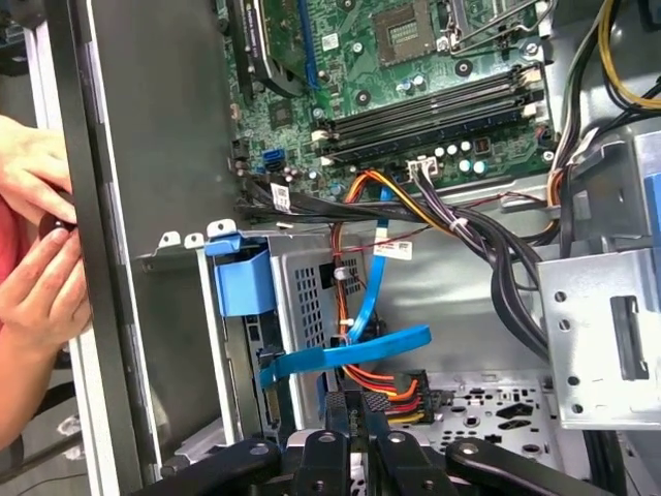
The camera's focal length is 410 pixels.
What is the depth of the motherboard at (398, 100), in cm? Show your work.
Actual size: about 24.8 cm
Opposite edges: (232, 100), (545, 100)
Size in the image = 545 - 232 = 313 px
Distance = focal length * actual size / size in the image = 410 * 24.8 / 313 = 32.5 cm
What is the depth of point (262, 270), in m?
0.20
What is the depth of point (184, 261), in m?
0.28
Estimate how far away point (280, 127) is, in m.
0.34
